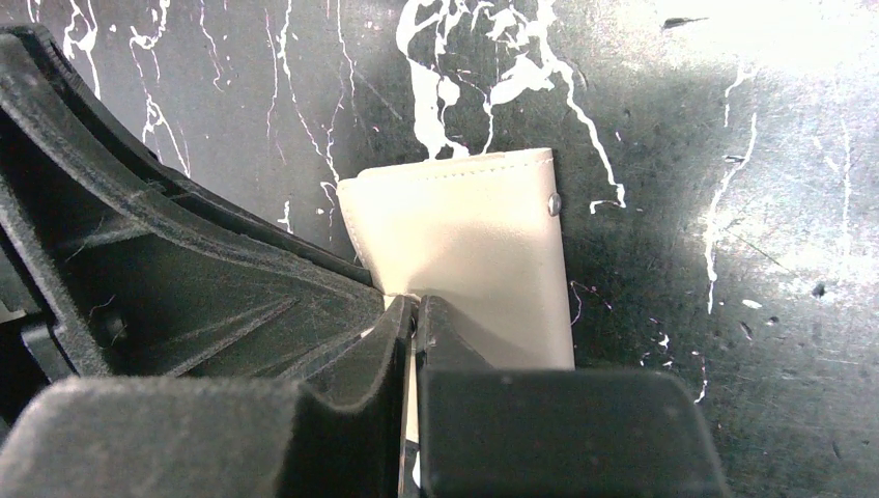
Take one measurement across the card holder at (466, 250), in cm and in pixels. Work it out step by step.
Actual size: about 6.4 cm
Edges: (374, 278), (563, 256)
Size in pixels = sqrt((563 - 374)^2 + (278 - 256)^2) = 190 px
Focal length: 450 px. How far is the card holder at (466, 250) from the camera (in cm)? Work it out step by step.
Depth = focal length * actual size / size in pixels = 450 * 6.4 / 190 = 15.2 cm
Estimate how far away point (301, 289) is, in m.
0.136
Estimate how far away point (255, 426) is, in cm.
3.1
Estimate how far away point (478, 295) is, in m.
0.144
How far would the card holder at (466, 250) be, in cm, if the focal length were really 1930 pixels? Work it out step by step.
Depth = focal length * actual size / size in pixels = 1930 * 6.4 / 190 = 65.0 cm
